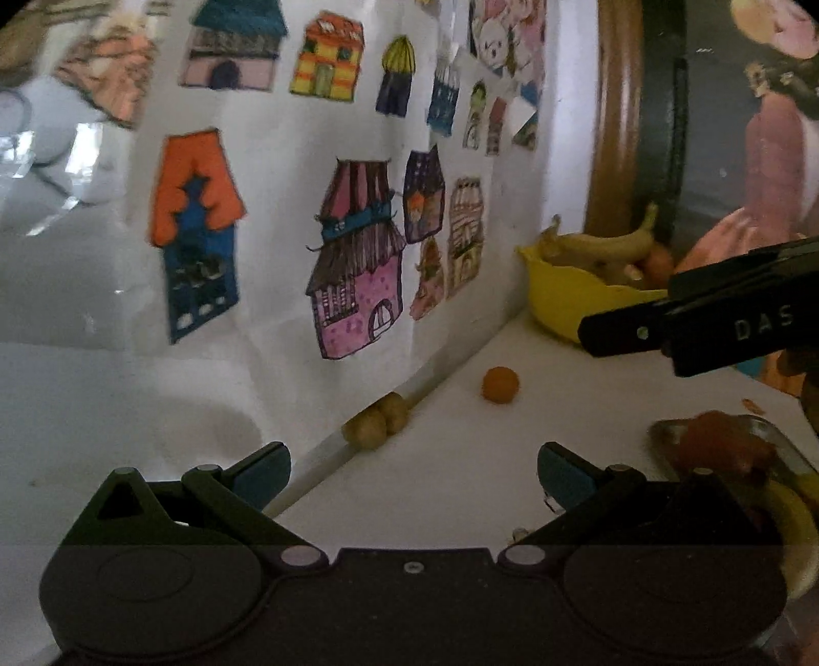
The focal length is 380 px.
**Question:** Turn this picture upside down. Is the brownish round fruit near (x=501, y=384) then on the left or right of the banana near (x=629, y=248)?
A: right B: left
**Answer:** A

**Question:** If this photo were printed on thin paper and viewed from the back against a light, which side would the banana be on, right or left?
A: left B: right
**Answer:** A

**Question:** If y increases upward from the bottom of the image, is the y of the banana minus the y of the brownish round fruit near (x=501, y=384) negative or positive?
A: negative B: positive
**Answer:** B

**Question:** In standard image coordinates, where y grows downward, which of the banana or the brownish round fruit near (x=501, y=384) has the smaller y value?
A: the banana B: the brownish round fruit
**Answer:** A

